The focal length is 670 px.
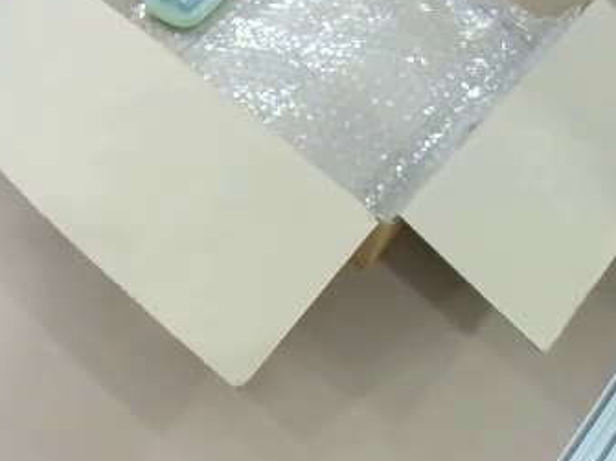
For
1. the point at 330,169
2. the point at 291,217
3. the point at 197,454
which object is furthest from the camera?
the point at 330,169

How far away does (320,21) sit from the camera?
0.53 metres

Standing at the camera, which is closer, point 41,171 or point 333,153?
point 41,171

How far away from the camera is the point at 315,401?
0.44 meters

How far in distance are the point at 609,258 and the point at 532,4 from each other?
233 millimetres

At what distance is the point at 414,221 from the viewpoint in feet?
1.22

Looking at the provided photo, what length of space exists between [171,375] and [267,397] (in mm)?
68

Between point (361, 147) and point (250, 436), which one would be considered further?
point (361, 147)

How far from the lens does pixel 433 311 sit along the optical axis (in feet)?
1.54

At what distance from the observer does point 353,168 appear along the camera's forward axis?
1.608 feet

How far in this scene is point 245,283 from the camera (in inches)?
15.17

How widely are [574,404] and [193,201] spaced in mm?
305

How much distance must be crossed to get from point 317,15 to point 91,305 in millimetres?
289

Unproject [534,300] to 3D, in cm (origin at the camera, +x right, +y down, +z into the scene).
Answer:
(13.3, 4.0, 37.7)

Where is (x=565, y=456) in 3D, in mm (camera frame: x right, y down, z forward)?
(244, 213, 574)

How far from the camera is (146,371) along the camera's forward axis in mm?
445

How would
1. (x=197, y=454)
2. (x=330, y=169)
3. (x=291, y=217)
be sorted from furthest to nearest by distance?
(x=330, y=169), (x=197, y=454), (x=291, y=217)

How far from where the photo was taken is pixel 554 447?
0.44 m

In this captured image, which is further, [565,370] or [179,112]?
[565,370]

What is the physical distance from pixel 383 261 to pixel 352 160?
0.08 meters

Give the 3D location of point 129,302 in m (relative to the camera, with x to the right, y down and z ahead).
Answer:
(-0.127, 0.048, 0.460)

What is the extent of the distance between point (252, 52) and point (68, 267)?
0.22 m

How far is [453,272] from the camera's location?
47.8 centimetres
